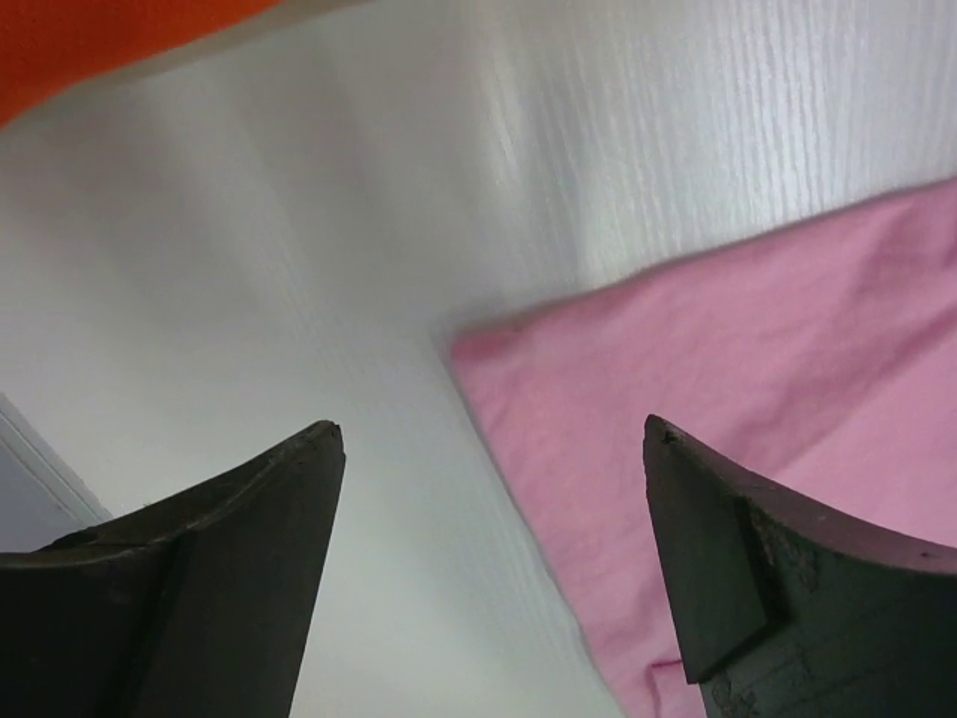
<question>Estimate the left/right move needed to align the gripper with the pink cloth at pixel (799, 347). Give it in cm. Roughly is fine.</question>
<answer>From here, 10 centimetres right.</answer>
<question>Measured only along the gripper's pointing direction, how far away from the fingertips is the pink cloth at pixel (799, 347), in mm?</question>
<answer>49 millimetres ahead.</answer>
